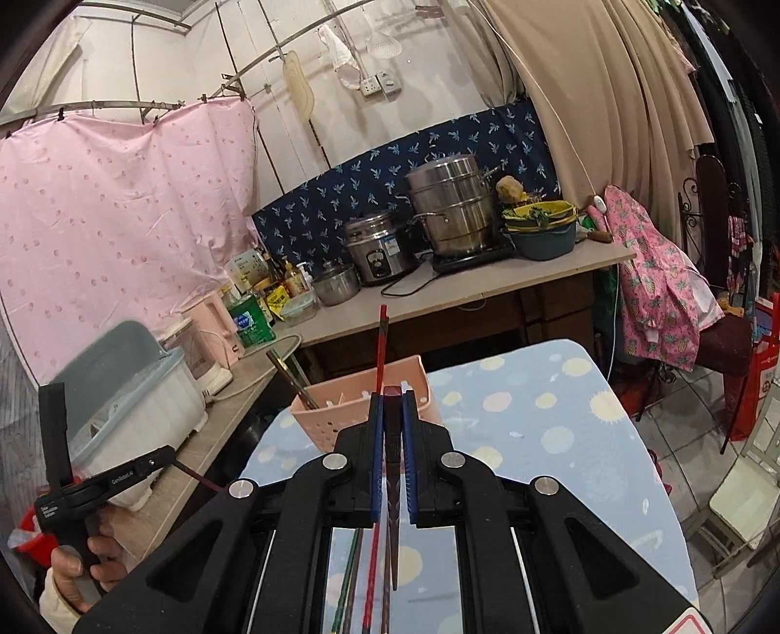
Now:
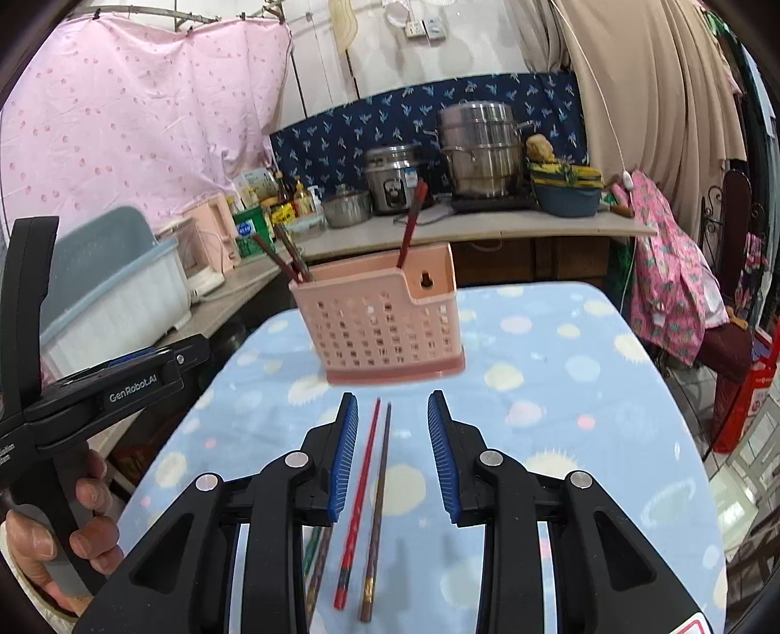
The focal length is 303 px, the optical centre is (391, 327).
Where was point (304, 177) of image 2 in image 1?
[291, 253]
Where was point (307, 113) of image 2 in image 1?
[284, 189]
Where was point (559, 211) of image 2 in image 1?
[537, 255]
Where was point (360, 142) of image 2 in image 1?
[339, 212]
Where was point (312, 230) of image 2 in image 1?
[307, 311]
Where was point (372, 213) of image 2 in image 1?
[361, 285]
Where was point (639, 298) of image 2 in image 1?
[630, 319]
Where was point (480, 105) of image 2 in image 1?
[445, 163]
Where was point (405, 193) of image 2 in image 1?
[389, 262]
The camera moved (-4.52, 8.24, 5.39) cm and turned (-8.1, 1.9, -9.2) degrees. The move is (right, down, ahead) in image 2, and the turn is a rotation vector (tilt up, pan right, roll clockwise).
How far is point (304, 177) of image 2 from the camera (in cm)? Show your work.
In image 1: (291, 253)
Lens distortion: too large to triangulate
Estimated depth ≈ 131.9 cm
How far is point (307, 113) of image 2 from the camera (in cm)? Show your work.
In image 1: (284, 189)
Lens distortion: too large to triangulate
Estimated depth ≈ 118.8 cm
